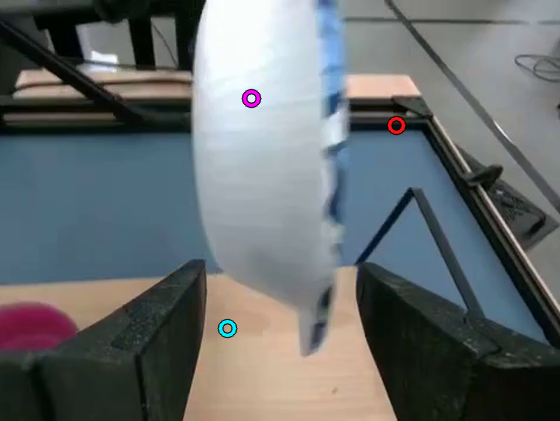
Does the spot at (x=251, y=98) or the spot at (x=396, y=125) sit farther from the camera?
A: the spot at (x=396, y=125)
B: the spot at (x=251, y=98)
A
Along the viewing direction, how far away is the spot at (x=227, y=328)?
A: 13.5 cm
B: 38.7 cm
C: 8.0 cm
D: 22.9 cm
B
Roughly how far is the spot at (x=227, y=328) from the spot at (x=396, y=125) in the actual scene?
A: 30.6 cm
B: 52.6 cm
B
